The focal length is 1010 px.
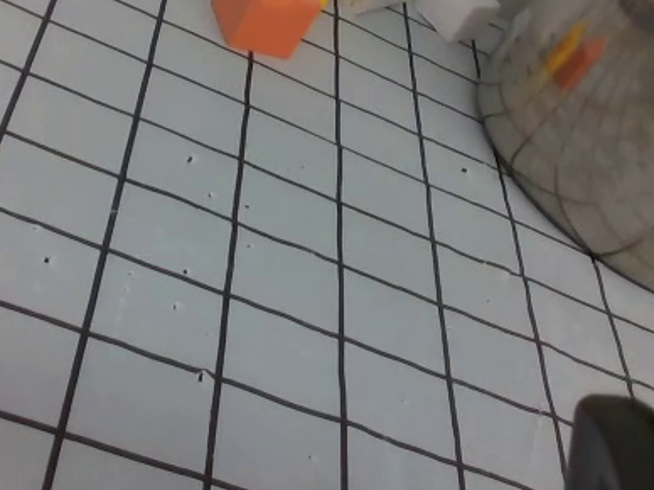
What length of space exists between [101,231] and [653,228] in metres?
0.303

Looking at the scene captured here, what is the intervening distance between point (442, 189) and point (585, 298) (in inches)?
3.61

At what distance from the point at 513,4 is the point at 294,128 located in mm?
315

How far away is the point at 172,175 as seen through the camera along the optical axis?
0.434m

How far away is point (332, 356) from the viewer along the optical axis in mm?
408

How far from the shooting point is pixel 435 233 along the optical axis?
0.510 meters

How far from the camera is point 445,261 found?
496 mm

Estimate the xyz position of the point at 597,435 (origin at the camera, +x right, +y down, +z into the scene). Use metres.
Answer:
(0.027, 0.019, 0.104)

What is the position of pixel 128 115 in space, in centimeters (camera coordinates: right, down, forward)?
(-8.8, -5.8, 44.8)

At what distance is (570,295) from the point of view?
0.532m

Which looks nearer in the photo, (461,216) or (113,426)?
(113,426)

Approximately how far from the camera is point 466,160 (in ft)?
1.893

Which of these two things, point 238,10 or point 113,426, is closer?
point 113,426

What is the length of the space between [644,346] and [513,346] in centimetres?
9.5

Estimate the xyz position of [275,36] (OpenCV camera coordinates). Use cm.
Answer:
(-2.7, -11.2, 54.0)

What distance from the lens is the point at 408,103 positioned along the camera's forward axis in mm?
590

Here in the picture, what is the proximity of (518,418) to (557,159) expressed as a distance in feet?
0.579

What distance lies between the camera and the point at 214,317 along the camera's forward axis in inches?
15.26

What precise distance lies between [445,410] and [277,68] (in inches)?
8.55

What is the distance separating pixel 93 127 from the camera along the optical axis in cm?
43.0

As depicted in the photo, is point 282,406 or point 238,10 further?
point 238,10
